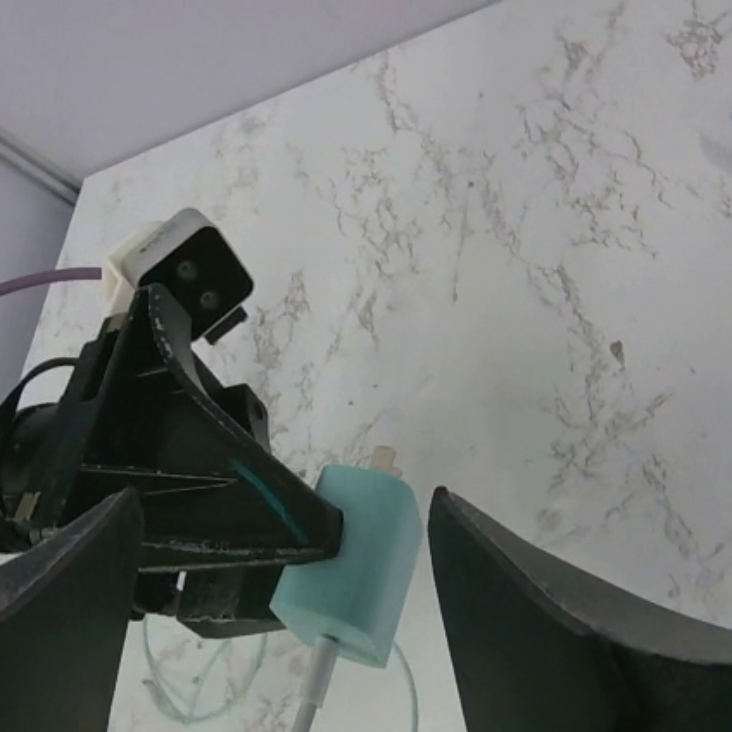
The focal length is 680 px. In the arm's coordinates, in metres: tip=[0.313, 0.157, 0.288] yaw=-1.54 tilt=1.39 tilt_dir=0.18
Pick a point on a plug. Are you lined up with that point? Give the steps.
Plug: at (356, 542)
Spot straight below the gripper: (362, 542)
Error right in the picture ≈ -0.002 m
Error up in the picture ≈ 0.000 m
Picture right, in the arm's axes = (cos(yaw), sin(yaw)) = (cos(-1.54), sin(-1.54)) = (0.031, -1.000)
Picture up, in the arm's axes = (-sin(yaw), cos(yaw)) = (1.000, 0.031)
Move = error right × picture right + error up × picture up = -0.002 × (0.031, -1.000) + 0.000 × (1.000, 0.031) = (0.000, 0.002) m
New position = tip + move = (0.313, 0.157) + (0.000, 0.002) = (0.313, 0.159) m
Length of the move = √(0.000² + 0.002²) = 0.002 m
Lined up (within 0.02 m)? 0.002 < 0.02, so yes
